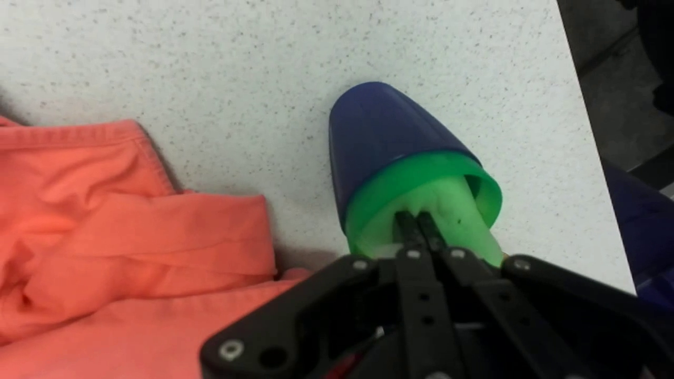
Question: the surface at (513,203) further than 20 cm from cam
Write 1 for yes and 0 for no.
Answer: 1

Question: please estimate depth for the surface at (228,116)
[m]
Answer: about 0.237 m

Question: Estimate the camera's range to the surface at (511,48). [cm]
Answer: about 25.0 cm

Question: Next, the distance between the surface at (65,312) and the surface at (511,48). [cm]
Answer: about 30.4 cm

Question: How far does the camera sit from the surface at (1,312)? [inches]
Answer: about 8.1 in

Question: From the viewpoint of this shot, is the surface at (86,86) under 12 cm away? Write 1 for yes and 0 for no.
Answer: 0

